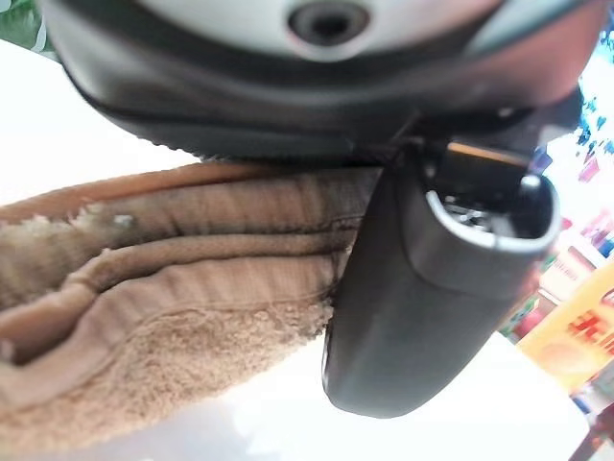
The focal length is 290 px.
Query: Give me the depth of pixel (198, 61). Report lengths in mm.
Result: Roughly 46 millimetres
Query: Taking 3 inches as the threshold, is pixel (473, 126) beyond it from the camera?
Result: Nope
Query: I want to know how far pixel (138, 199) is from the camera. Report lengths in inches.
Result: Roughly 3.1 inches
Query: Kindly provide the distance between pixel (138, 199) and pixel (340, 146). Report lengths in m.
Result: Roughly 0.056 metres
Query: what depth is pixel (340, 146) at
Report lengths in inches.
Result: Roughly 2.5 inches
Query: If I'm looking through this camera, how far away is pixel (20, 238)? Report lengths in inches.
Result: Roughly 3.0 inches
